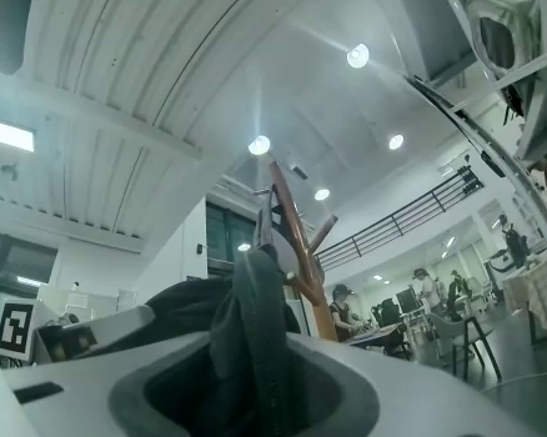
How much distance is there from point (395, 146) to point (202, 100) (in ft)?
18.76

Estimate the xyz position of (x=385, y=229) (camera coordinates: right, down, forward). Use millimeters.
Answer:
(3440, 264, 5503)

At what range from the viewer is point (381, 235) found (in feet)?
18.09

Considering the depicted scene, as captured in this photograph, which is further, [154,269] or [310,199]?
[310,199]

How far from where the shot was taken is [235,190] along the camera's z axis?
199.45 inches

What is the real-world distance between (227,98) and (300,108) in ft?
10.98

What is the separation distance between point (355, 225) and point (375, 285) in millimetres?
2153

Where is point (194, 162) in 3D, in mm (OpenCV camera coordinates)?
(-699, -516, 1588)

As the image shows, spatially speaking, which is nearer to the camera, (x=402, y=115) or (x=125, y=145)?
(x=125, y=145)

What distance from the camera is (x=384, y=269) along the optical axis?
5456 millimetres

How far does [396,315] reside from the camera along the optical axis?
285.8cm

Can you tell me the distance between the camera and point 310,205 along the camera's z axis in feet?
22.14

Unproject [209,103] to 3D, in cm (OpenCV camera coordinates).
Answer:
(-49.3, -95.8, 137.9)

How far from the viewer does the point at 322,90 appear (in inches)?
153.22

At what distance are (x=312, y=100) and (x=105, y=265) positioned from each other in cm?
513.0

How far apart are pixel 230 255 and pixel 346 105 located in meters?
4.64

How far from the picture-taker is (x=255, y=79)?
4.265ft

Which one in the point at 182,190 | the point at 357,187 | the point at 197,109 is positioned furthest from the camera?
the point at 357,187

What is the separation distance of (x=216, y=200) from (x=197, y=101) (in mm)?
3711

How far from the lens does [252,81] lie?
1309mm

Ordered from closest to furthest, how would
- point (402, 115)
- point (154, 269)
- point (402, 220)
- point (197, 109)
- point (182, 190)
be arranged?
point (197, 109)
point (182, 190)
point (154, 269)
point (402, 115)
point (402, 220)

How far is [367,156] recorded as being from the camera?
18.343ft

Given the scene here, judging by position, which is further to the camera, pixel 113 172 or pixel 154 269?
pixel 154 269
